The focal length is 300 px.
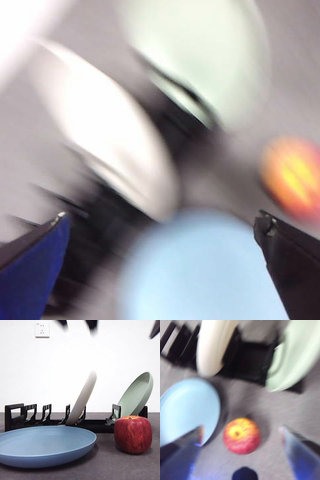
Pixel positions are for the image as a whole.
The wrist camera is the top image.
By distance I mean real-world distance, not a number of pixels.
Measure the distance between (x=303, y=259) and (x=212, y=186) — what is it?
1.003 ft

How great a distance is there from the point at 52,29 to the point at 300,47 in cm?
47.2

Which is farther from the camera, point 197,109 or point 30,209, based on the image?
point 30,209

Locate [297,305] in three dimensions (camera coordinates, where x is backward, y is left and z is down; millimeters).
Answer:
(-79, -36, 38)

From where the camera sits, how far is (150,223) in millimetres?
402

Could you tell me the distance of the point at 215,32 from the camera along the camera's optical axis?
13.78 inches

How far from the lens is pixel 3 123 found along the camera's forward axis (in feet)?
1.935

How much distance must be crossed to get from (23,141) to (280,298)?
0.546 metres

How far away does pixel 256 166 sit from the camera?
37.4cm

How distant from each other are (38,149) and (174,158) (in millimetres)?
262

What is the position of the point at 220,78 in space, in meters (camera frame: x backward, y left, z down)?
(-0.363, -0.072, -0.098)

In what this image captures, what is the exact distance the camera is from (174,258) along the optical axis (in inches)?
14.60

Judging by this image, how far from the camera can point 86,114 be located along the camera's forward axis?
395mm

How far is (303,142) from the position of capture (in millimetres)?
362

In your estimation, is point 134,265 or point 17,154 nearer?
point 134,265

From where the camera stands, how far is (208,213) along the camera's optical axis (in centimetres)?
37.7

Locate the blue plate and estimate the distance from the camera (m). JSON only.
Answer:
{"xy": [201, 270], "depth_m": 0.354}

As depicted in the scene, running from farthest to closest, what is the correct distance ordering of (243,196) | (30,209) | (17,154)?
(17,154) → (30,209) → (243,196)
